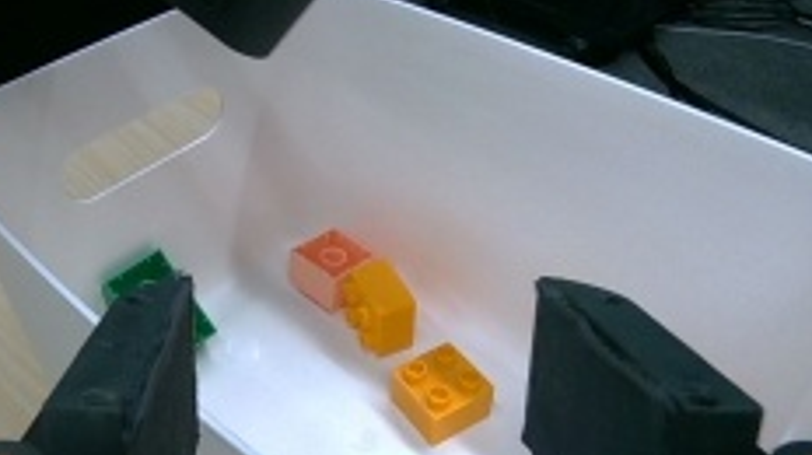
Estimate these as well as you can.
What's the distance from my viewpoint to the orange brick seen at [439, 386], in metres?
Looks like 0.317 metres.
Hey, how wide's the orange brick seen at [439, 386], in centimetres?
Looks like 3.6 centimetres.
